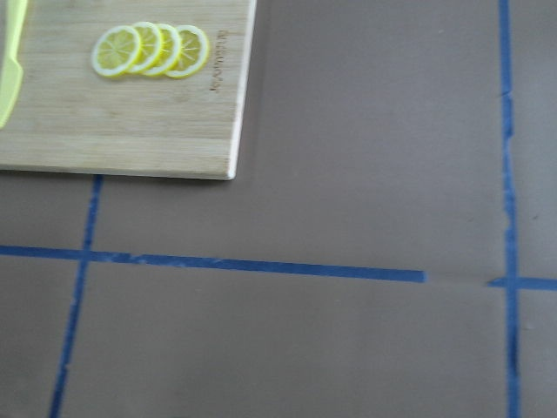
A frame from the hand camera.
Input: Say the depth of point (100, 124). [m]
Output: About 0.41 m
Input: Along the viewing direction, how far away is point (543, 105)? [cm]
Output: About 38 cm
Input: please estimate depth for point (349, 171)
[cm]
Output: About 39 cm
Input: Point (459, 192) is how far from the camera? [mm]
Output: About 368 mm
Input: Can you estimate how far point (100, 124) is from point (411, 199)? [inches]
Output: About 12 in
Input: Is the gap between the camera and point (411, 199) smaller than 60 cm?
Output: Yes
